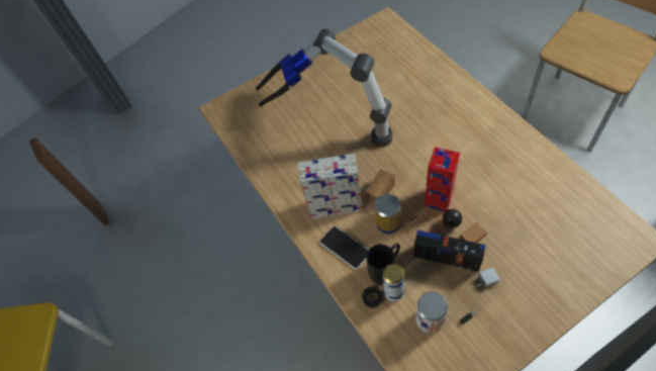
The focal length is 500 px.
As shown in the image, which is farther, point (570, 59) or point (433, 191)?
point (570, 59)

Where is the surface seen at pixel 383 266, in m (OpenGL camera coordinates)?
(0.155, -0.225, -1.383)

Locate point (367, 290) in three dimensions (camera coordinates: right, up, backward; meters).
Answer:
(0.106, -0.282, -1.335)

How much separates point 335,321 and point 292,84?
1.133 meters

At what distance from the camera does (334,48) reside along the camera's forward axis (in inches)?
58.98

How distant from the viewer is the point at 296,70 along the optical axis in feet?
5.289

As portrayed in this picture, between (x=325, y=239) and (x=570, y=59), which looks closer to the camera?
(x=325, y=239)

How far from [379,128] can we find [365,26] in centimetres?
57.3

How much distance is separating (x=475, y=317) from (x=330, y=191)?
511 mm

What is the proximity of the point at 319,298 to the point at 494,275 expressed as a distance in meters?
1.142

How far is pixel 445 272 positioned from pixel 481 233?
0.507 feet

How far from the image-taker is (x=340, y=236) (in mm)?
1447

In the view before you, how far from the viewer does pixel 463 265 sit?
1.337 metres

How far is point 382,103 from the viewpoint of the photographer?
1.476 meters

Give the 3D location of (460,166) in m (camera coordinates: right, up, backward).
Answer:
(0.411, 0.060, -1.537)

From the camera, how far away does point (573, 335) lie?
81.48 inches

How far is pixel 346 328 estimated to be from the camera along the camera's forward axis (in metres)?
2.214

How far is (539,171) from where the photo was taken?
4.896ft

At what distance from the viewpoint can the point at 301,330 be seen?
2.235m

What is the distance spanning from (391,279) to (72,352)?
5.832 feet
